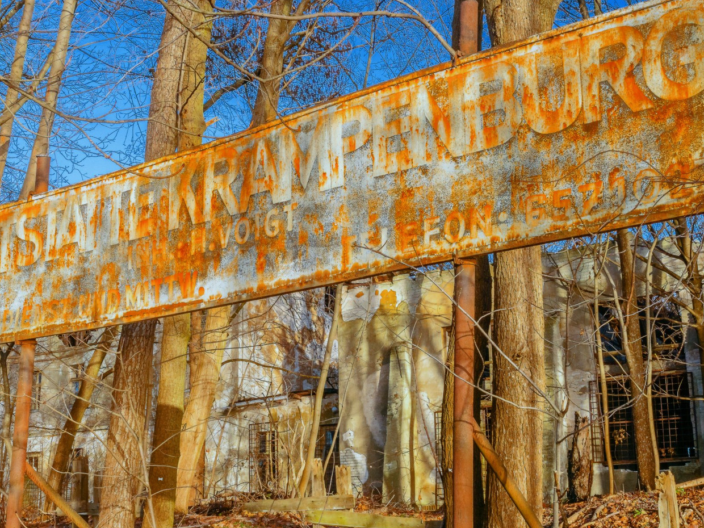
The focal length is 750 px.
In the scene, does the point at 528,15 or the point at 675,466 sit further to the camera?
the point at 675,466

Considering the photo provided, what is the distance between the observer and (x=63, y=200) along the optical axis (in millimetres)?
4602

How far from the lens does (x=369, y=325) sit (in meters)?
19.3

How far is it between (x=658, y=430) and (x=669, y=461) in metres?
0.87

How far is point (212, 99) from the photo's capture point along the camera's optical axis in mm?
14262

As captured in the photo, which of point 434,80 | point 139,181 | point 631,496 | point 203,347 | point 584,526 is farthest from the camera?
point 203,347

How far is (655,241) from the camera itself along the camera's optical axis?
28.0 feet

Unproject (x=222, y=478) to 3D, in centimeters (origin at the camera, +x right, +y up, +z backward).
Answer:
(-340, -561, -1964)

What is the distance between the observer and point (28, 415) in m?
4.25

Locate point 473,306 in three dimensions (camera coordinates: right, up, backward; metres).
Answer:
(0.49, -0.17, -3.03)

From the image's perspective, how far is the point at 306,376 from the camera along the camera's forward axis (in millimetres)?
12485

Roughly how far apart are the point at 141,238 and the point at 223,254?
0.65 m

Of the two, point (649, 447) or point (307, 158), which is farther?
point (649, 447)

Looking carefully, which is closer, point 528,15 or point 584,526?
point 528,15

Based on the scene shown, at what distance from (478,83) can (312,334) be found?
805 inches

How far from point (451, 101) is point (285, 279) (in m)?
1.14

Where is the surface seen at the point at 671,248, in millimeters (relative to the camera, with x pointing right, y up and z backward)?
(7106, 350, -16720)

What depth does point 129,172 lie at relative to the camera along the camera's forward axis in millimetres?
4323

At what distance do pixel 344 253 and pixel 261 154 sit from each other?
2.65 feet

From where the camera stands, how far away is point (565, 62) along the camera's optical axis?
9.78 ft

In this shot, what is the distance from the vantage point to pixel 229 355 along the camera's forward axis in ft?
62.4

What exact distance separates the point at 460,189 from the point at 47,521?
14.2 meters

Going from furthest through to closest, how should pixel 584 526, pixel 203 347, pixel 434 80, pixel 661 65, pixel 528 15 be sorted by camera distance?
1. pixel 203 347
2. pixel 584 526
3. pixel 528 15
4. pixel 434 80
5. pixel 661 65
